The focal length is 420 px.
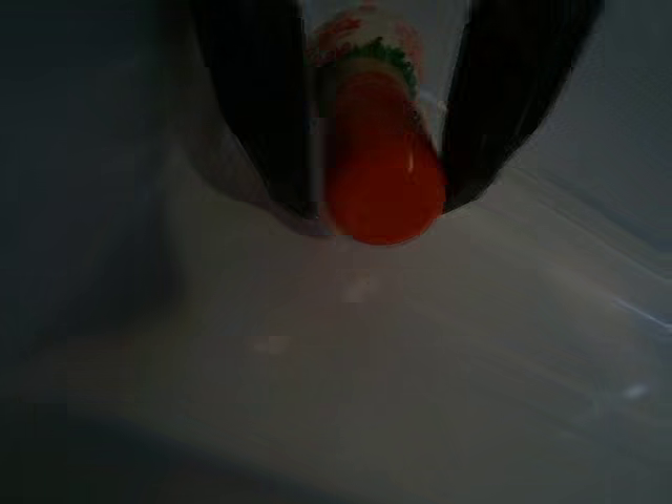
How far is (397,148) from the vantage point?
0.260 feet

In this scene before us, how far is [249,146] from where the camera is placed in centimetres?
8.6

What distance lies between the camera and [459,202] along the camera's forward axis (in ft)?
0.31

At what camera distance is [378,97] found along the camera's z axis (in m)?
0.09

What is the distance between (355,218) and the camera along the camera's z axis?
82mm

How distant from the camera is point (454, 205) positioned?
9.6cm

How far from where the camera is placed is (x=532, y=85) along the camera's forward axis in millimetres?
69

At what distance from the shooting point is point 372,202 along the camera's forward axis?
0.08m

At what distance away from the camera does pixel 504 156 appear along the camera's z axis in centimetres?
8.1

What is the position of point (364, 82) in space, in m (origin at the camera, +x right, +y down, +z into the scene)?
(0.007, -0.042, 0.099)
